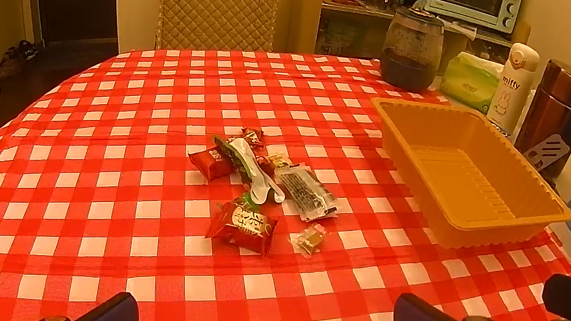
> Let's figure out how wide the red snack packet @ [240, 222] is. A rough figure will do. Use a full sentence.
The red snack packet @ [240, 222] is approximately 59 mm in width.
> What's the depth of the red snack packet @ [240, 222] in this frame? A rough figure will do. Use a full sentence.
The depth of the red snack packet @ [240, 222] is 380 mm.
